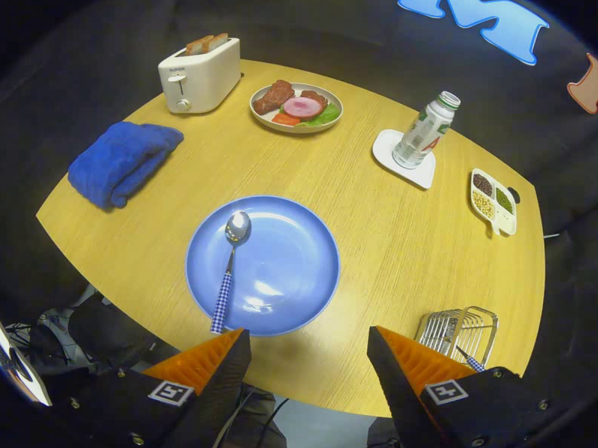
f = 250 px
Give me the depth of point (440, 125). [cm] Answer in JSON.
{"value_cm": 32.7}
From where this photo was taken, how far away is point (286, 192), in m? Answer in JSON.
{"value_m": 0.381}
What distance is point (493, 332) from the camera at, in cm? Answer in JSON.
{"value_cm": 23.1}
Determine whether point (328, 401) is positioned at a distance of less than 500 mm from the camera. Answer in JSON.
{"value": true}
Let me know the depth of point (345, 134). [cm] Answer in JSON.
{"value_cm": 47.2}
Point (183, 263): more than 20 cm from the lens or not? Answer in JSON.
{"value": true}
